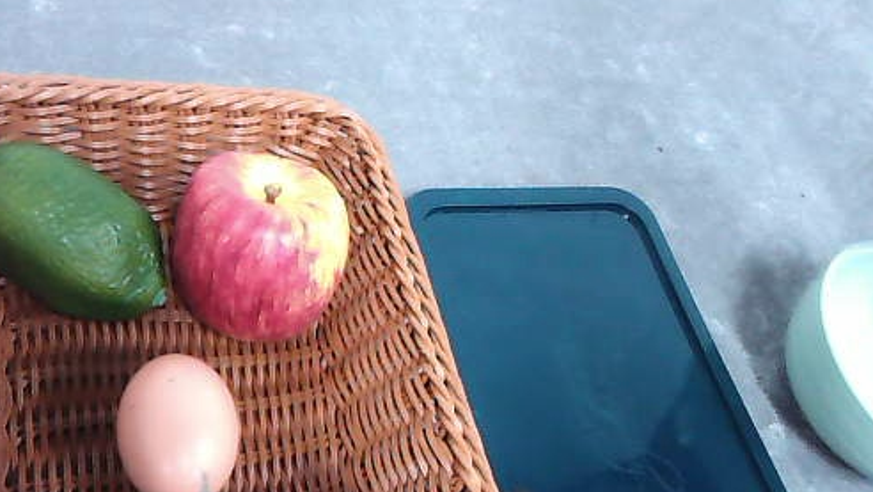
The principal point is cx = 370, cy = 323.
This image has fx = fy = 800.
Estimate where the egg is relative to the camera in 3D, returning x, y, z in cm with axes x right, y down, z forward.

(-6.8, 3.7, 28.4)

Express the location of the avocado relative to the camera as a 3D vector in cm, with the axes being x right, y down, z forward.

(-11.3, -3.4, 29.7)

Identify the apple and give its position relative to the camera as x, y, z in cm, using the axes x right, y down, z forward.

(-4.1, -3.0, 29.9)

